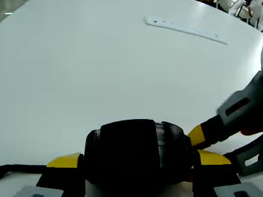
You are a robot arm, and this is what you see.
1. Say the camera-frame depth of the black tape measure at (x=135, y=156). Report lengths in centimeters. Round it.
Approximately 8 cm.
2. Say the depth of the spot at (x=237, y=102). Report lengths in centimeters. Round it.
Approximately 14 cm.
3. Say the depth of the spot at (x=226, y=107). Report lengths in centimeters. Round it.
Approximately 15 cm.
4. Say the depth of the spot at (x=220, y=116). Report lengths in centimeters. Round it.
Approximately 15 cm.
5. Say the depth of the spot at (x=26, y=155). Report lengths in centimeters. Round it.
Approximately 13 cm.
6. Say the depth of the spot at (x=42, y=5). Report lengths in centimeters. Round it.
Approximately 36 cm.
